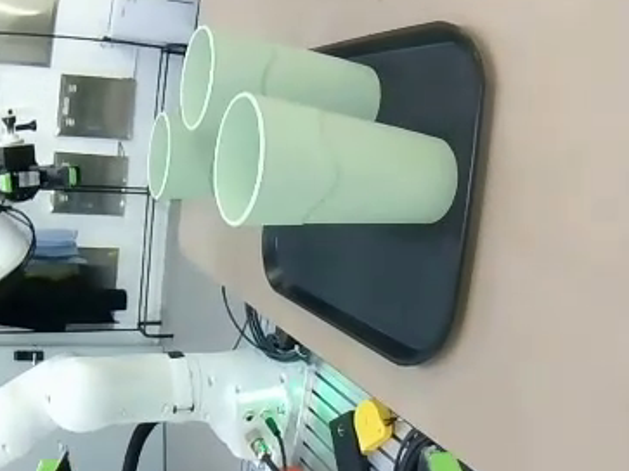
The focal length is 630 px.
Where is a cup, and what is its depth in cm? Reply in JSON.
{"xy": [293, 165], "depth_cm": 37.1}
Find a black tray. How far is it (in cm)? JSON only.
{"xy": [387, 283], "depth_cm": 51.4}
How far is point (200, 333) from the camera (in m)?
3.857
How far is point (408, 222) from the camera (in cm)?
44.8
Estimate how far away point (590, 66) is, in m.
0.309
